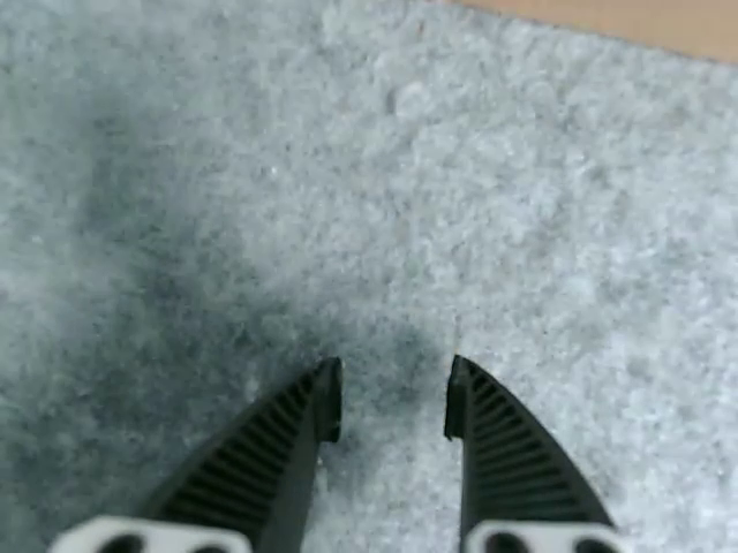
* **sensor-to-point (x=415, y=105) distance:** 0.143m.
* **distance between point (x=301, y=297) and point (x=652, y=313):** 0.090m.
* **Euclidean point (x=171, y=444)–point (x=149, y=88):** 0.097m.
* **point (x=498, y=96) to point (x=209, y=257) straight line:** 0.090m.
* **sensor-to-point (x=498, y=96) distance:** 0.143m.
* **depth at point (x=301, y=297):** 0.136m.
